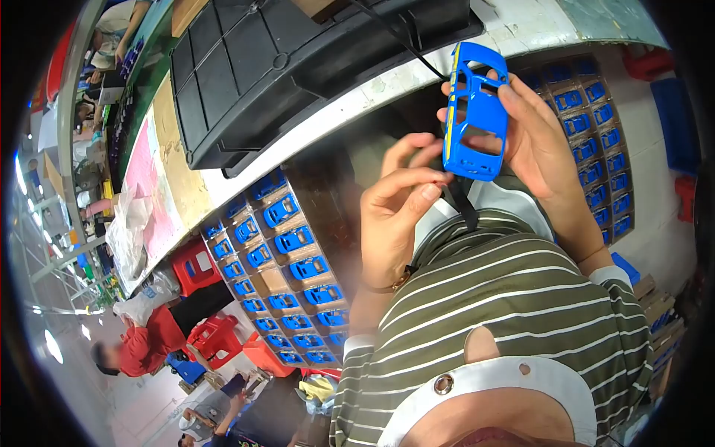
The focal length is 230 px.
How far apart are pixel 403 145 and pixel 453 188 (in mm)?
228

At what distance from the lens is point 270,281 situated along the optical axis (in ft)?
2.184

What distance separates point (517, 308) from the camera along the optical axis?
0.150 metres

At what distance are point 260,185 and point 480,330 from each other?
1.778ft

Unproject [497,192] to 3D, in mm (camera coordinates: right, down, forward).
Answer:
(238, -44, 356)

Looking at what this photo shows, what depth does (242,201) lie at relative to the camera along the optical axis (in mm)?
547

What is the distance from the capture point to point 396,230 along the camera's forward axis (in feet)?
0.638

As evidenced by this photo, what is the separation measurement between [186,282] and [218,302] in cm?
29.6

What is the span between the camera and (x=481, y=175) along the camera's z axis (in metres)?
0.161

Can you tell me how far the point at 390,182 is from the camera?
193 mm

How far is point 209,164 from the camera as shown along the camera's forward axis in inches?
11.14

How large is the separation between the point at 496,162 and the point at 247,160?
331mm

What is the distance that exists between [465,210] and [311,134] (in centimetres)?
26.2

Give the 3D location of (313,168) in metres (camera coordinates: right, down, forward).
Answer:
(-0.126, -0.123, 0.564)

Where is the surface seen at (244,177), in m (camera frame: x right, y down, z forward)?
(-0.199, -0.067, 0.344)

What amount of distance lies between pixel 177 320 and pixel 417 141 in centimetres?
163.9

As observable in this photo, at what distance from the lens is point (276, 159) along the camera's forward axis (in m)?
0.317

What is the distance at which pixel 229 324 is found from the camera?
1.704 metres
